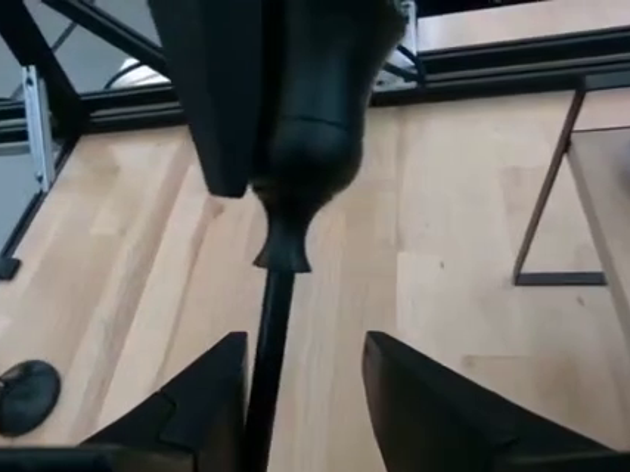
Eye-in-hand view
How far am I from the thin stem at (272, 334), measured at the fingertips? No need to be exact.
Answer: 2 cm
